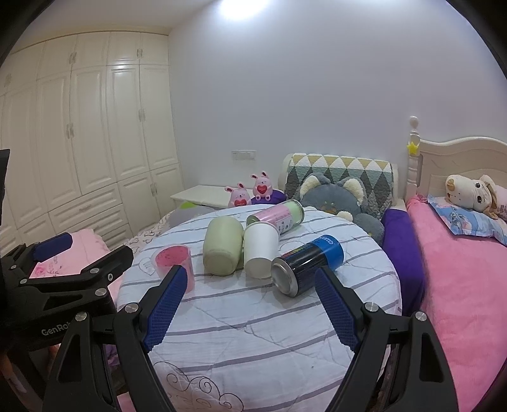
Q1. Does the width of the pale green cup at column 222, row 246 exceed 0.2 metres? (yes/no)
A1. no

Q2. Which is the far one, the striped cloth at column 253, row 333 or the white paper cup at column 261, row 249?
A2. The white paper cup is further away.

